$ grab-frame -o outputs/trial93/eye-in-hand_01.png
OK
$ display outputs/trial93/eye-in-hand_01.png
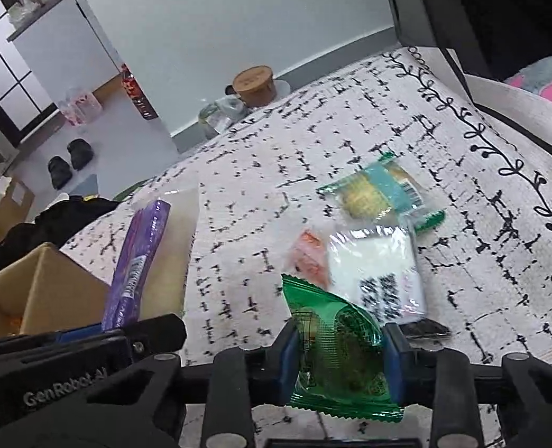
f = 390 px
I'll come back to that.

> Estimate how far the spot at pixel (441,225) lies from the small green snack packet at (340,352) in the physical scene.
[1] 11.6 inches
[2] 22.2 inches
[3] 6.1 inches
[3] 6.1 inches
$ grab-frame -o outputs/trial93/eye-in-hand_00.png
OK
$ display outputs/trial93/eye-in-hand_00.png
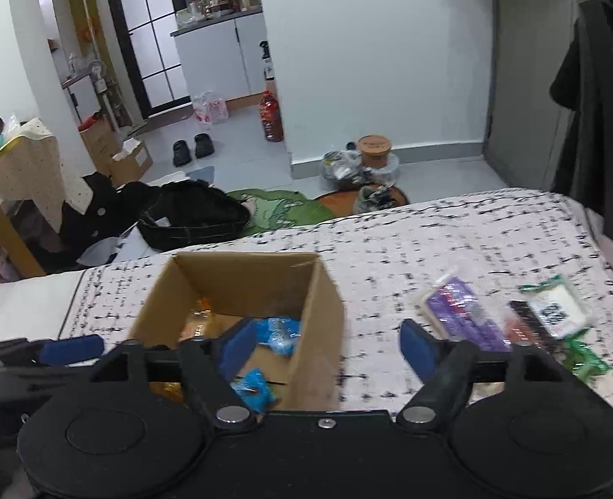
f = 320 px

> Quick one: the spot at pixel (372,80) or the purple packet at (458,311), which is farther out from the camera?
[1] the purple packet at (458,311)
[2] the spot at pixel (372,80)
[2] the spot at pixel (372,80)
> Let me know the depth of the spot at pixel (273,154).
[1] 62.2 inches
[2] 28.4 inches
[1] 62.2 inches
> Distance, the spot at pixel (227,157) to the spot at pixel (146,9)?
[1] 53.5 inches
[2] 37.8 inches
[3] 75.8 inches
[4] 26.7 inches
[3] 75.8 inches
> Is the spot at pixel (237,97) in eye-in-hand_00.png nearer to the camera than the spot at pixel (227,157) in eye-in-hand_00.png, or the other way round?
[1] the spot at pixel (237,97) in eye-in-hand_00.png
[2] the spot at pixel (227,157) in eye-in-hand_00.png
[2] the spot at pixel (227,157) in eye-in-hand_00.png
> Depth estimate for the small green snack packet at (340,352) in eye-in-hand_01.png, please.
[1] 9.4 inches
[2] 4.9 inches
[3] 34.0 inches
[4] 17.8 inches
[2] 4.9 inches
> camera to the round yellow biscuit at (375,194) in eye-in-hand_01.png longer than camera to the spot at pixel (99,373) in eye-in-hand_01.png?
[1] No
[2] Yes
[2] Yes
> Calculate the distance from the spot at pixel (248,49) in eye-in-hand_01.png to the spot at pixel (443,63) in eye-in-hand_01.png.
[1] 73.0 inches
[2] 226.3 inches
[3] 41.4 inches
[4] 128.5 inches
[3] 41.4 inches
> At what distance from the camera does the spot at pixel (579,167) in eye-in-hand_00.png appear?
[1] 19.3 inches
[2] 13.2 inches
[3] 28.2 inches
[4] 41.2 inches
[2] 13.2 inches
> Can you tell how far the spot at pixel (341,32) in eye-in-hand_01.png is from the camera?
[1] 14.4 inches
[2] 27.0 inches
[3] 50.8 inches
[3] 50.8 inches
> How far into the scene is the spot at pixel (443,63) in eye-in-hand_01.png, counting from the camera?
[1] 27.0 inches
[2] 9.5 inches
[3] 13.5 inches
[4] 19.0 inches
[3] 13.5 inches
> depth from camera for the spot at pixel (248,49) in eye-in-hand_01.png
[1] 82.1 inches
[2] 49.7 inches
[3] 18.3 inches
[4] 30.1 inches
[2] 49.7 inches
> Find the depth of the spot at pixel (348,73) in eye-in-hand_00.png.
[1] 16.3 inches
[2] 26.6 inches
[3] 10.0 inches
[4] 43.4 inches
[4] 43.4 inches
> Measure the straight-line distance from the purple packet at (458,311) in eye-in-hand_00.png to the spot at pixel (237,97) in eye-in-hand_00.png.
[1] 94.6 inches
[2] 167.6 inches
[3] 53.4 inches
[1] 94.6 inches
